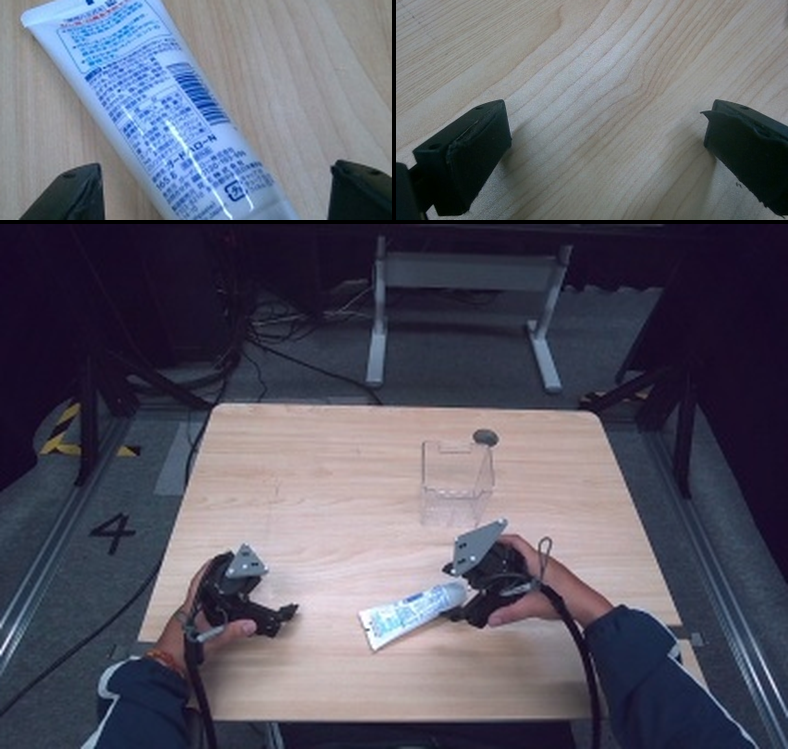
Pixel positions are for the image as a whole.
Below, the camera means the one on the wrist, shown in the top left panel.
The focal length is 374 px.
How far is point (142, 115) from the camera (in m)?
0.13
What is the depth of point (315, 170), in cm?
16.3
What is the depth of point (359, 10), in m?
0.19
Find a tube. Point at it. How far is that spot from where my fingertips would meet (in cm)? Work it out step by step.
Where the fingertips would meet: at (215, 188), depth ~ 11.2 cm
Tube: at (167, 135), depth ~ 12.8 cm
Forward = object depth - fingertip depth = 12.8 - 11.2 = 1.6 cm
Right of the fingertips ~ -1.5 cm
Down from the fingertips ~ -1.7 cm
Total distance = sqrt(forward**2 + right**2 + down**2) = sqrt(1.6**2 + (-1.5)**2 + (-1.7)**2) = 2.8 cm
